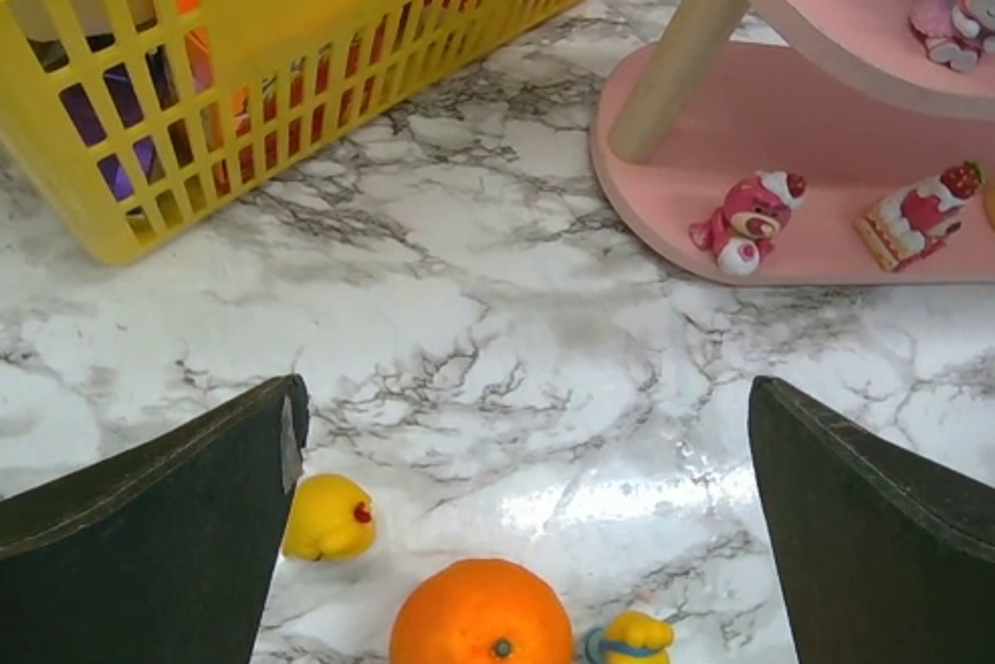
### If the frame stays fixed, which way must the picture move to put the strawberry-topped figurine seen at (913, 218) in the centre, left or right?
left

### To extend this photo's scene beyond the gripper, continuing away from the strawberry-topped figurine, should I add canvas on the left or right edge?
left

